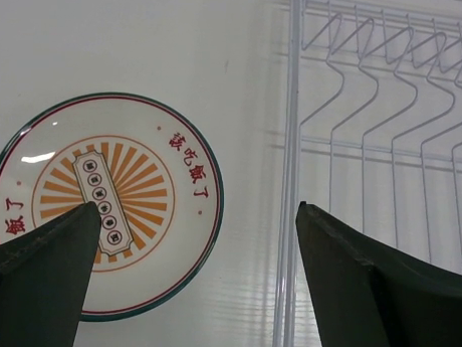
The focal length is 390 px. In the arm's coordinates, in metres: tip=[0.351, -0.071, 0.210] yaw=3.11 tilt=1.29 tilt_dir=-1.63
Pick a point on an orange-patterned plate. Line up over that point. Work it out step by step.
Orange-patterned plate: pixel (124, 153)
Spot straight below the gripper: (178, 281)
Error right in the image ≈ -0.054 m
Error up in the image ≈ 0.115 m
Image right, in the arm's axes = (cos(yaw), sin(yaw)) = (cos(3.11), sin(3.11)) = (-1.000, 0.032)
Image up, in the arm's axes = (-sin(yaw), cos(yaw)) = (-0.032, -1.000)
Move = error right × image right + error up × image up = -0.054 × (-1.000, 0.032) + 0.115 × (-0.032, -1.000) = (0.050, -0.117) m
New position = tip + move = (0.351, -0.071) + (0.050, -0.117) = (0.401, -0.188) m
Length of the move = √(0.050² + (-0.117)²) = 0.127 m
Lined up to begin with (within 0.02 m)? 0.127 ≥ 0.02, so no
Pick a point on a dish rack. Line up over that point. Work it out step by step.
Dish rack: pixel (409, 126)
Spot straight below the gripper: (178, 281)
Error right in the image ≈ 0.240 m
Error up in the image ≈ 0.162 m
Image right, in the arm's axes = (cos(yaw), sin(yaw)) = (cos(3.11), sin(3.11)) = (-1.000, 0.032)
Image up, in the arm's axes = (-sin(yaw), cos(yaw)) = (-0.032, -1.000)
Move = error right × image right + error up × image up = 0.240 × (-1.000, 0.032) + 0.162 × (-0.032, -1.000) = (-0.245, -0.154) m
New position = tip + move = (0.351, -0.071) + (-0.245, -0.154) = (0.106, -0.225) m
Length of the move = √((-0.245)² + (-0.154)²) = 0.289 m
Lined up to begin with (within 0.02 m)? 0.289 ≥ 0.02, so no
